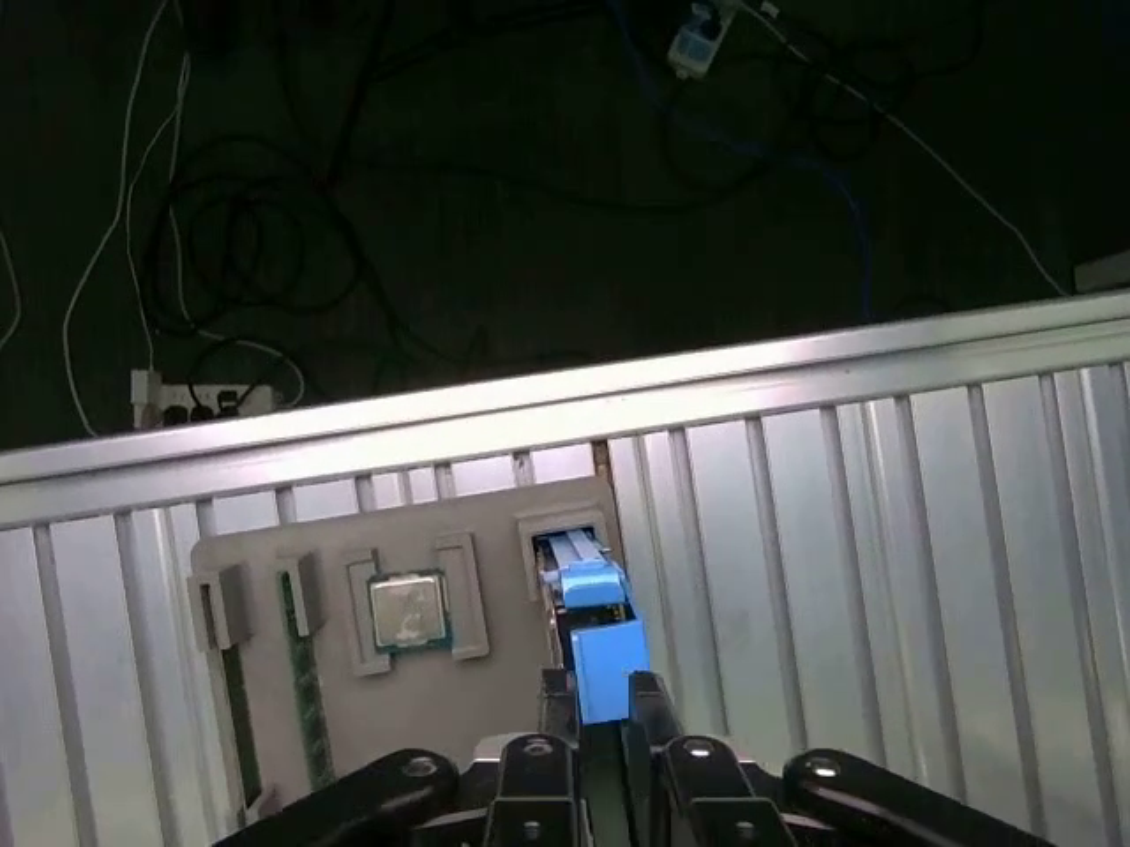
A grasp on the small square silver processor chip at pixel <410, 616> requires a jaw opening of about 1.3 inches.
